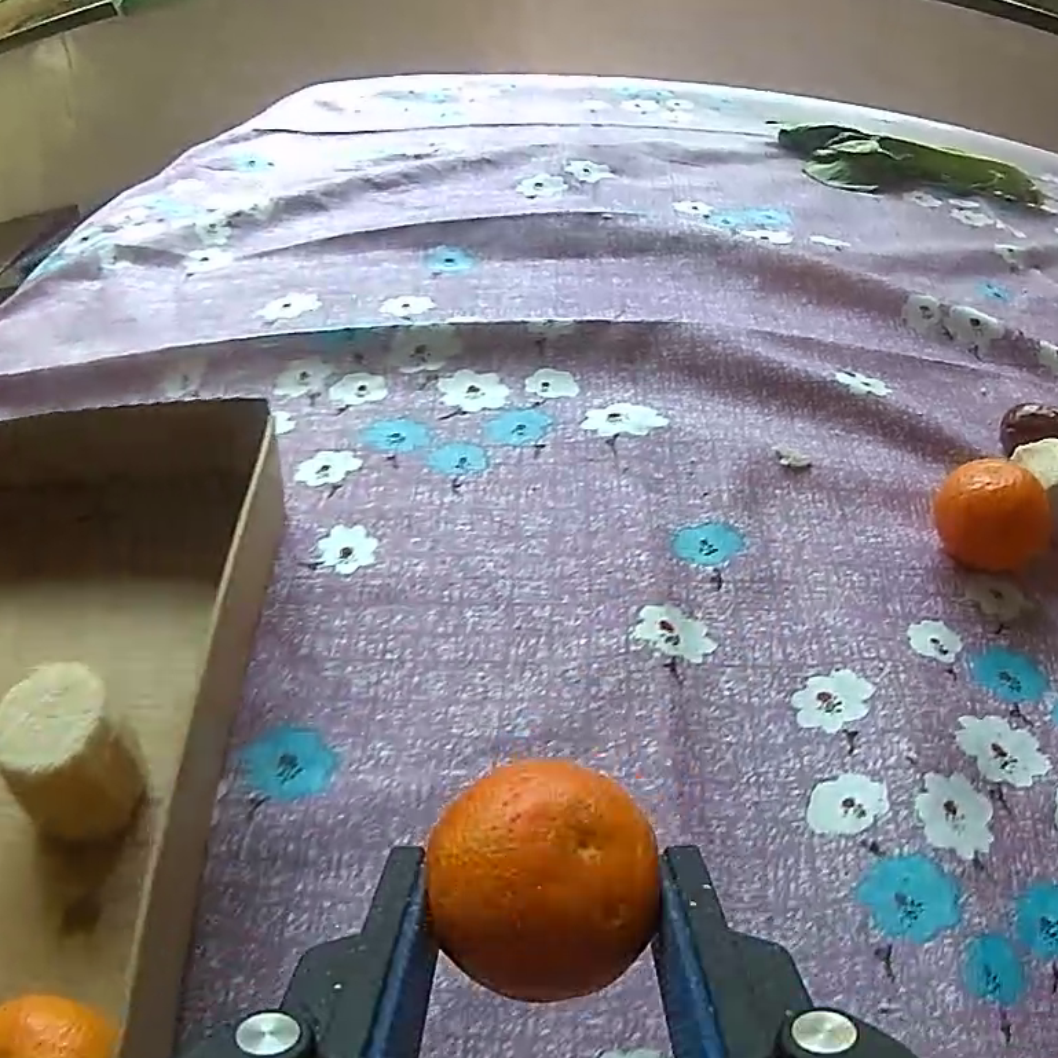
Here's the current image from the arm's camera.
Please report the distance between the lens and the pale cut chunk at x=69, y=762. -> Roughly 15.5 cm
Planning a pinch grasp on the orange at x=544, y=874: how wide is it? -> Roughly 3.1 cm
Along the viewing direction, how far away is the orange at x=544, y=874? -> Roughly 10.4 cm
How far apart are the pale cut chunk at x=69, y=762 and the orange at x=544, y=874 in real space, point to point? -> Roughly 11.1 cm
